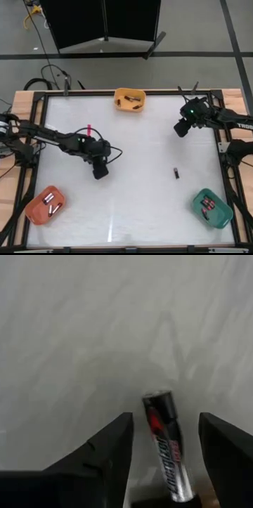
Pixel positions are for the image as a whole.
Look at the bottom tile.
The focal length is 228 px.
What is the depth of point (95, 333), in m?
0.107
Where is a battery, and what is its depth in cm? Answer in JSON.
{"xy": [164, 444], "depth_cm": 9.9}
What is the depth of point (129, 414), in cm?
10.2
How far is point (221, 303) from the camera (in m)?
0.115
